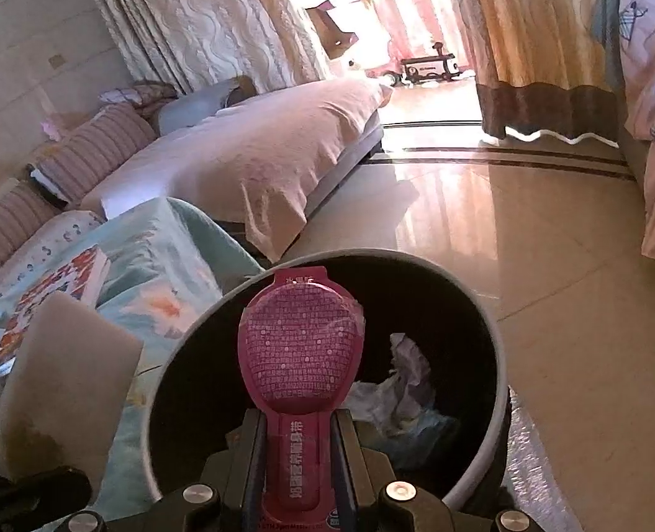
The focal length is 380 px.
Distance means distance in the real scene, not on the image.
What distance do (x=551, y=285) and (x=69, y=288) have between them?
0.964 m

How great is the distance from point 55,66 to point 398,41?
260.7cm

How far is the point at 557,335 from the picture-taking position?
70.7 cm

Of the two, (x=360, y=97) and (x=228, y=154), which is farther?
(x=360, y=97)

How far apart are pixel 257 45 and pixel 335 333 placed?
7.067 feet

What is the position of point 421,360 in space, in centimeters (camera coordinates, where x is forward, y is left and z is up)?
(22.6, -5.8, -5.7)

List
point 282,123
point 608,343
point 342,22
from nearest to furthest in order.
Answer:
point 608,343
point 282,123
point 342,22

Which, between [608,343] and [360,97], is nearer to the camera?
[608,343]

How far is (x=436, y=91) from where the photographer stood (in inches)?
99.22

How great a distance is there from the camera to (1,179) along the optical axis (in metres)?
1.649

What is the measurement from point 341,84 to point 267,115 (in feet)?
1.341

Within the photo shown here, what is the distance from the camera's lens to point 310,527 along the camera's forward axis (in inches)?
3.53

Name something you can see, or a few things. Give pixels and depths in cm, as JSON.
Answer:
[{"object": "pink spoon-shaped wrapper", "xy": [300, 349], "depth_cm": 12.3}, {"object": "sponge", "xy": [63, 387], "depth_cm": 11.2}]

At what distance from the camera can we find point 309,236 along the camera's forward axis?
1.301 meters

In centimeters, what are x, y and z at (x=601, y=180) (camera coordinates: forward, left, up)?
(112.2, -101.1, 35.2)

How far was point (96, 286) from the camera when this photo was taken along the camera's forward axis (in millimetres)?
388

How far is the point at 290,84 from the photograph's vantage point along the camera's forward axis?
191.7 cm

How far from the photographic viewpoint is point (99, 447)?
0.112 metres
